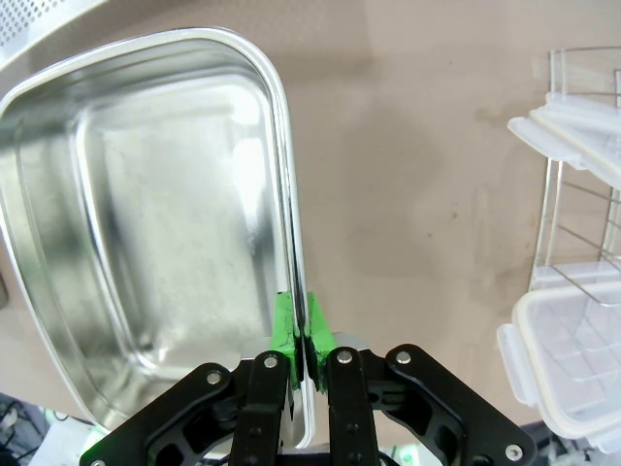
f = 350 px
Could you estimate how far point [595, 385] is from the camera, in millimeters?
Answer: 184 mm
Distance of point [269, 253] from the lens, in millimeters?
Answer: 291 mm
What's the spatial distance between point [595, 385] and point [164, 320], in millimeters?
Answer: 386 mm
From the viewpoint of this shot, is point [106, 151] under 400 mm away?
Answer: yes
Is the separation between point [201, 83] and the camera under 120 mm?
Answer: no
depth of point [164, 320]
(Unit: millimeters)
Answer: 326 mm
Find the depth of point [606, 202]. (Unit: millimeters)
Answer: 259 mm
